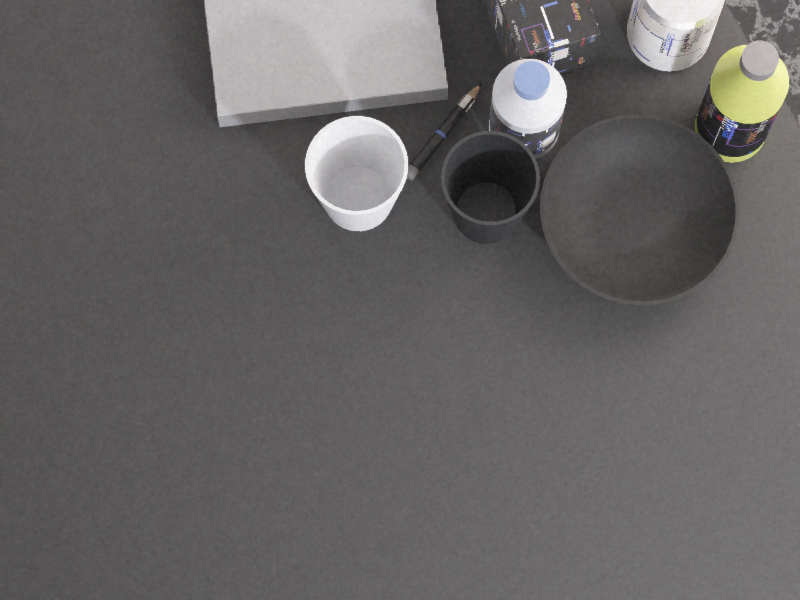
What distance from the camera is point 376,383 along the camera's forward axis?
2019mm

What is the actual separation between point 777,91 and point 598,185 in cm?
19.4

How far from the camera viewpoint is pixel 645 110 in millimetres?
2081

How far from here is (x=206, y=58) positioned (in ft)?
6.865

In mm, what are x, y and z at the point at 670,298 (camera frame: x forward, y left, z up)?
(1996, -227, 1)

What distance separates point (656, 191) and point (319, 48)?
1.042ft

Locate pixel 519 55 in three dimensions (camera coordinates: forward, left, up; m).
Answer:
(2.010, -0.101, 0.207)

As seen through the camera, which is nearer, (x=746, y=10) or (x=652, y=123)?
(x=652, y=123)

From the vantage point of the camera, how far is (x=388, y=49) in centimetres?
206.2

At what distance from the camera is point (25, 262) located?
6.711ft

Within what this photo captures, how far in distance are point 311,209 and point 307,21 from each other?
16.5 cm

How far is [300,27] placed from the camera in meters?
2.067

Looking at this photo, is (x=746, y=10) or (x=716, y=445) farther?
(x=746, y=10)

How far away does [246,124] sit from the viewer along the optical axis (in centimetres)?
207.7

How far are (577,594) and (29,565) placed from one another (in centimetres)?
45.7

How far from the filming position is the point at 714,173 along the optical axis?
203.7 cm
